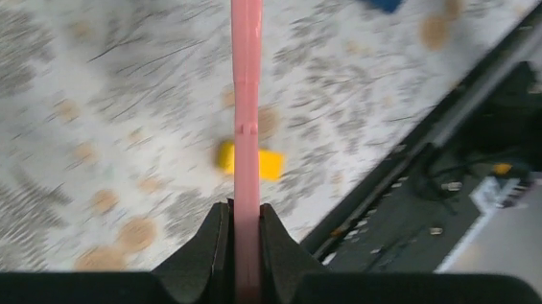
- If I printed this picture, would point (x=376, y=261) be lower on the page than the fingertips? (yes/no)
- Yes.
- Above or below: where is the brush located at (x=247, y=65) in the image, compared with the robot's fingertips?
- Above.
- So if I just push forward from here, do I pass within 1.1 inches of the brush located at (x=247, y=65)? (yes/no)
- No.
